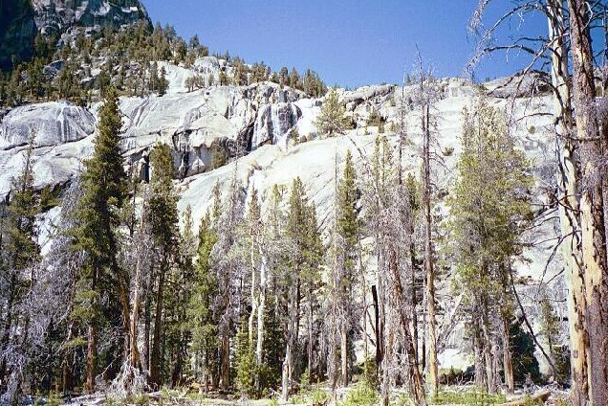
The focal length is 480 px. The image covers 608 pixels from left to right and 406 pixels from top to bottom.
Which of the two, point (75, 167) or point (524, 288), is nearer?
point (524, 288)

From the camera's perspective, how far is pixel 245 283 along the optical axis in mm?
46600

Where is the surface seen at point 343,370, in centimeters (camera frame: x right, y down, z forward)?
(244, 1023, 2918)

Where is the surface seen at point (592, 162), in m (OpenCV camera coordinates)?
(4.45, -0.63, 7.30)

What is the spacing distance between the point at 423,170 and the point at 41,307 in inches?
538

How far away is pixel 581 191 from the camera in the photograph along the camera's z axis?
842cm

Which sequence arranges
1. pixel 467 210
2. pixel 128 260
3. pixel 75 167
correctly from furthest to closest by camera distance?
1. pixel 75 167
2. pixel 128 260
3. pixel 467 210

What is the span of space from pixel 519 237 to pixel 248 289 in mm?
26976

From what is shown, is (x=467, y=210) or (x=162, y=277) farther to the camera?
(x=162, y=277)

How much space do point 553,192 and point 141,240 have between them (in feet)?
56.5

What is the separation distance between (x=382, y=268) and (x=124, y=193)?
18656mm

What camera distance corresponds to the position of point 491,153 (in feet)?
72.2

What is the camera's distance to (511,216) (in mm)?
22229

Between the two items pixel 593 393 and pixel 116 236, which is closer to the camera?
pixel 593 393

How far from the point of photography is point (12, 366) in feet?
43.3

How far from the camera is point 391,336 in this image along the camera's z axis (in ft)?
35.6

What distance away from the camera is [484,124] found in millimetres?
28174

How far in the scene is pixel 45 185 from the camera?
6624cm

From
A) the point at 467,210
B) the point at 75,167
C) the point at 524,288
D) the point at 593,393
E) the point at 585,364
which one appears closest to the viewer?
the point at 593,393

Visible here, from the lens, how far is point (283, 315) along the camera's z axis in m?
41.2

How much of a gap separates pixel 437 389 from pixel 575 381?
23.6 feet

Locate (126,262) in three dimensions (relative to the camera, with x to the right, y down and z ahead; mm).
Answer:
(-10022, 3386, 27358)

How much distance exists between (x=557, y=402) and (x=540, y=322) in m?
23.7
